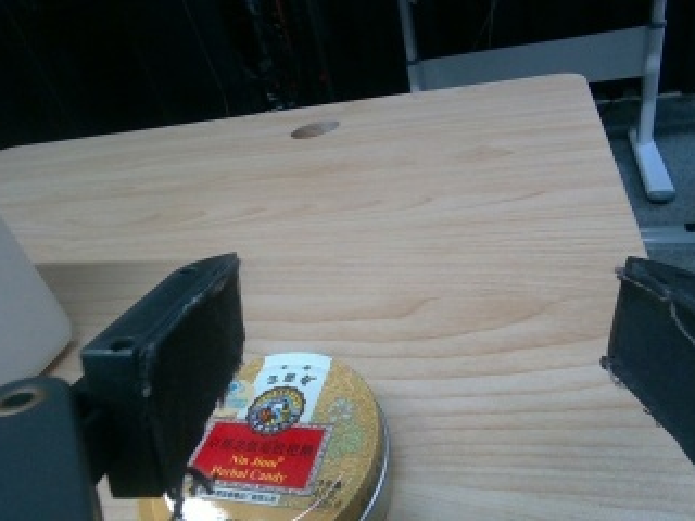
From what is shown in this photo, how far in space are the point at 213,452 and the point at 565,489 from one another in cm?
10.0

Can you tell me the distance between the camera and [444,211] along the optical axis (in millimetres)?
274

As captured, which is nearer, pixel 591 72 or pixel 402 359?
pixel 402 359

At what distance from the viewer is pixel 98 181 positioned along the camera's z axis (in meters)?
0.478

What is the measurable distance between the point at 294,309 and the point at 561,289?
12.1cm

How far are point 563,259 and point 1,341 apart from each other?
0.815 feet

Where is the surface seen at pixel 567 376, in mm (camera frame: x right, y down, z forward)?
(77, 40, 158)

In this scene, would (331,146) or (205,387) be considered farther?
(331,146)

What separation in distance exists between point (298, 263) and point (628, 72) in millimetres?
1735

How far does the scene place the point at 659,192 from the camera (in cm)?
133.1

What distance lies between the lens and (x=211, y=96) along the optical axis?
1.828 m

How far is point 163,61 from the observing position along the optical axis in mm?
1748

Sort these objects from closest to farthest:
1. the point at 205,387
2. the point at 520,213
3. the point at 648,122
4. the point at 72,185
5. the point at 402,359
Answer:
the point at 205,387 → the point at 402,359 → the point at 520,213 → the point at 72,185 → the point at 648,122

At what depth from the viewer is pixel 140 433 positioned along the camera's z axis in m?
0.068

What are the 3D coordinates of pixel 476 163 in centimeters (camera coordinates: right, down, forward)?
(8.9, -6.7, 32.0)

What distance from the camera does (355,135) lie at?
42.7 centimetres

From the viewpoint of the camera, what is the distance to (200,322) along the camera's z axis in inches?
3.12

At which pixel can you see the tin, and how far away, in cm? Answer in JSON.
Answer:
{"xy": [296, 443], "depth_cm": 13.4}
